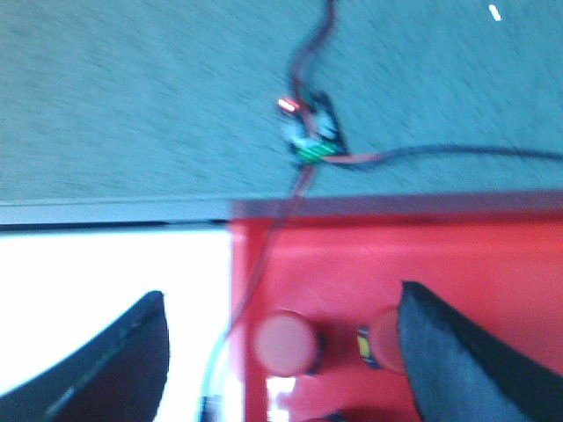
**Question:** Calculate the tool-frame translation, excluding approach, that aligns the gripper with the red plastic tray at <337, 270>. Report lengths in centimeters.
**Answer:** right 4.2 and down 10.0

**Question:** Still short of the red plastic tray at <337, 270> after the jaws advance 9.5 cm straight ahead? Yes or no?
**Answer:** yes

